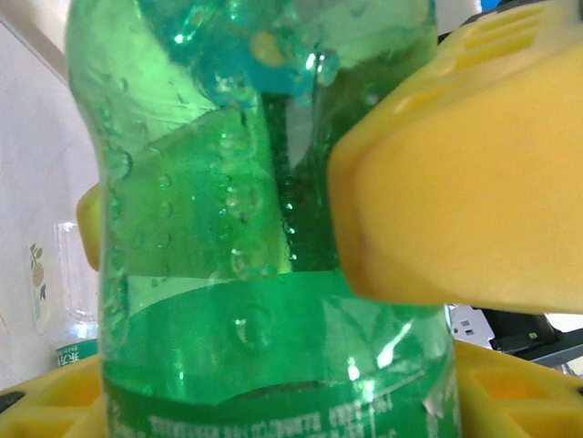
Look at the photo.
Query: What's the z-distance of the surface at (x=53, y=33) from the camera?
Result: 56 centimetres
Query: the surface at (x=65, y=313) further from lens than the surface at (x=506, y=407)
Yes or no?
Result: yes
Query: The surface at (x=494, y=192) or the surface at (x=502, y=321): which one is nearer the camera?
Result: the surface at (x=494, y=192)
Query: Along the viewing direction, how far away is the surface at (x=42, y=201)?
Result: 40 centimetres
